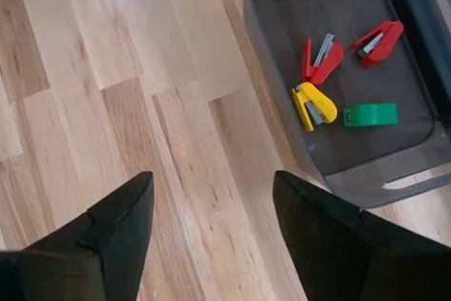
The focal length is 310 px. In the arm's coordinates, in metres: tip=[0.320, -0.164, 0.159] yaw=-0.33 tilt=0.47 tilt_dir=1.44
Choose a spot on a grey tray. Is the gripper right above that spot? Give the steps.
Grey tray: at (441, 153)
Going straight down, the gripper lands at: (219, 170)
Gap right in the image ~ 0.186 m
Gap up in the image ~ 0.015 m
Image right, in the arm's axes = (cos(yaw), sin(yaw)) = (cos(-0.33), sin(-0.33)) = (0.946, -0.324)
Image up, in the arm's axes = (-sin(yaw), cos(yaw)) = (0.324, 0.946)
Move = gap right * image right + gap up * image up = 0.186 * (0.946, -0.324) + 0.015 * (0.324, 0.946) = (0.181, -0.046) m
Goal = tip + move = (0.320, -0.164) + (0.181, -0.046) = (0.501, -0.210) m
Distance to move = sqrt(0.181**2 + (-0.046)**2) = 0.187 m
Lined up (within 0.02 m)? 0.187 >= 0.02, so no
